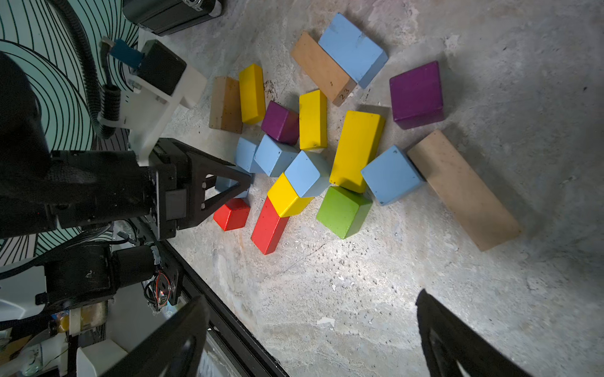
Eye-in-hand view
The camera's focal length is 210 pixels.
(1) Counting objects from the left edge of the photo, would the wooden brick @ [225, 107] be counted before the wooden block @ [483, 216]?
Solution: yes
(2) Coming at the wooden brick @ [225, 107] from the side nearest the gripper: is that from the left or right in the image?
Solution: right
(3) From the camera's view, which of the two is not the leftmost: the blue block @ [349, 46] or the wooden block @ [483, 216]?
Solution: the wooden block
